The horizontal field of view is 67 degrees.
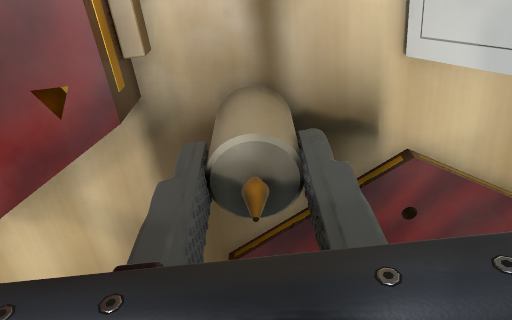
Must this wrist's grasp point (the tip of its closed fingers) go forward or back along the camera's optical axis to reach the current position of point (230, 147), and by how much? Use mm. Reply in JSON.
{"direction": "back", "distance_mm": 25}

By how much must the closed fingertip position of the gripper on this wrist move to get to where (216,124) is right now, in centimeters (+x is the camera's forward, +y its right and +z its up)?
(0.5, -1.7, 1.4)

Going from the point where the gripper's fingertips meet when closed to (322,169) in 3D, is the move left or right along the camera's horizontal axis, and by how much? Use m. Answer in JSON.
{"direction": "right", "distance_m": 0.022}

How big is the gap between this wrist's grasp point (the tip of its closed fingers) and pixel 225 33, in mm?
58

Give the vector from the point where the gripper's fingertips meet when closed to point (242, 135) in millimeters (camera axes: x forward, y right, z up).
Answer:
(-26, -4, 7)

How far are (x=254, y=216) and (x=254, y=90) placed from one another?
2.91 inches

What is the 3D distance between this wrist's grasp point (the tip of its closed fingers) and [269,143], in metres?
0.027

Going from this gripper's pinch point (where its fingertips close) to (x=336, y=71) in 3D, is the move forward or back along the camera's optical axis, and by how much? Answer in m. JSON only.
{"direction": "forward", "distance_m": 0.020}

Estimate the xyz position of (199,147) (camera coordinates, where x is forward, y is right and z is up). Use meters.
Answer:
(0.155, -0.023, 0.005)

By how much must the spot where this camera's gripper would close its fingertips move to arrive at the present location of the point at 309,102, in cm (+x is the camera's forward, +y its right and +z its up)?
(2.7, 2.7, 2.7)

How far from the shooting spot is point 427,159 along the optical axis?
20.1cm

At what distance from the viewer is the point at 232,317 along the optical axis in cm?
6.5

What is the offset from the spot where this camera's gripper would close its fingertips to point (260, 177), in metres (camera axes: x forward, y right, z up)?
(-0.019, 0.002, -0.008)

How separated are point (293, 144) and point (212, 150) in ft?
0.100

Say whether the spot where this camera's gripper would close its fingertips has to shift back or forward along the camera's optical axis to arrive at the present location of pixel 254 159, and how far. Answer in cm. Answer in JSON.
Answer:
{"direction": "back", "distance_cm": 2.3}

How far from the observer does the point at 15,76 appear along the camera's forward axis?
5.85 inches

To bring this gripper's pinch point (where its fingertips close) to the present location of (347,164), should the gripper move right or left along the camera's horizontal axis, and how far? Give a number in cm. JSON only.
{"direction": "right", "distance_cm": 3.1}

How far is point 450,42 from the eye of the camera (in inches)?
6.10

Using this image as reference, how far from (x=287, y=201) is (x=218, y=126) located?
0.042 metres

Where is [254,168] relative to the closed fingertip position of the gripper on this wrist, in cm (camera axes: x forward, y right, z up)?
(-2.1, 0.0, -0.5)
